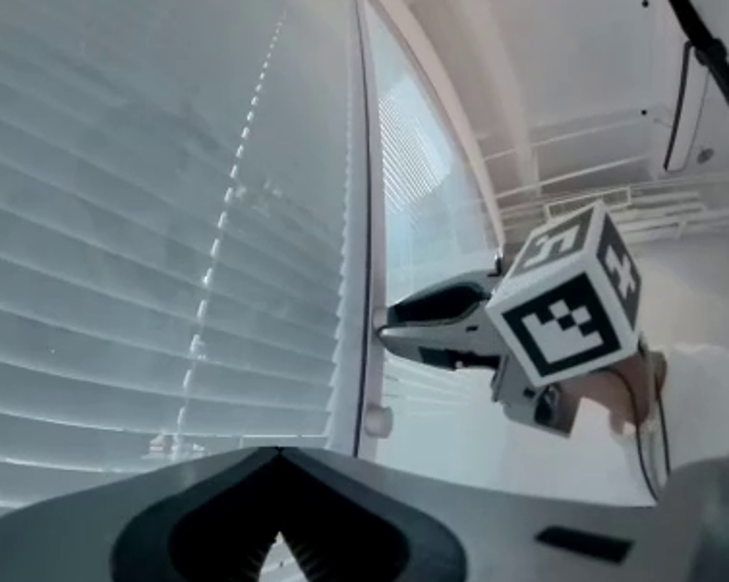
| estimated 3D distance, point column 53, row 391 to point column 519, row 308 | 10.0in |
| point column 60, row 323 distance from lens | 3.5in |
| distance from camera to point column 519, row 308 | 6.8in |
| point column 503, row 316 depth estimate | 7.1in |
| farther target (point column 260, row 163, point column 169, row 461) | Point column 260, row 163 |
